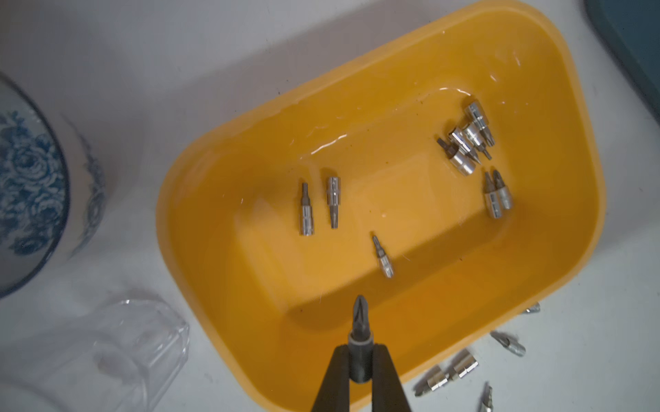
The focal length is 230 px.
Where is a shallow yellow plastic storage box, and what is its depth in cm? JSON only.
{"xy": [271, 285], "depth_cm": 18.6}
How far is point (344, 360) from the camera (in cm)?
8.1
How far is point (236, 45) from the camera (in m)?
0.17
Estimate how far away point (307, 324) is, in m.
0.19
